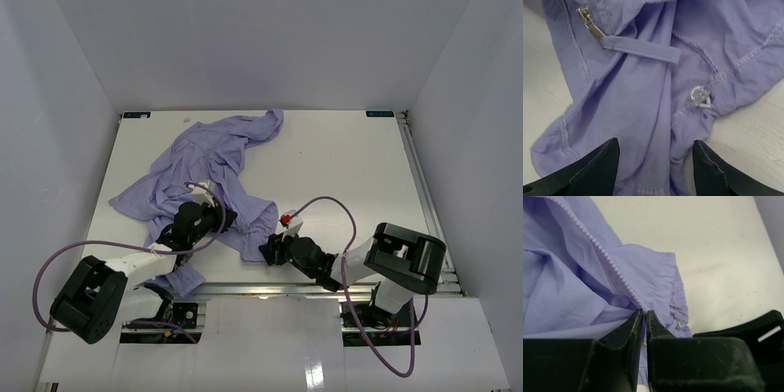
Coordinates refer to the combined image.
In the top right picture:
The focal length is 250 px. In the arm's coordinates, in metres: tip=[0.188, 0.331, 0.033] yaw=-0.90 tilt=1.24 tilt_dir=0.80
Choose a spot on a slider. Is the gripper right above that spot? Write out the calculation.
Slider: pixel (589, 24)
Spot straight below the gripper: (655, 146)
Offset right in the image ≈ -0.041 m
Offset up in the image ≈ 0.082 m
Image right, in the arm's axes = (cos(yaw), sin(yaw)) = (cos(-0.90), sin(-0.90)) = (0.622, -0.783)
Image up, in the arm's axes = (-sin(yaw), cos(yaw)) = (0.783, 0.622)
Move = offset right × image right + offset up × image up = -0.041 × (0.622, -0.783) + 0.082 × (0.783, 0.622) = (0.039, 0.083) m
New position = tip + move = (0.188, 0.331) + (0.039, 0.083) = (0.227, 0.414) m
Length of the move = √(0.039² + 0.083²) = 0.092 m
Lined up (within 0.02 m)? 0.092 ≥ 0.02, so no
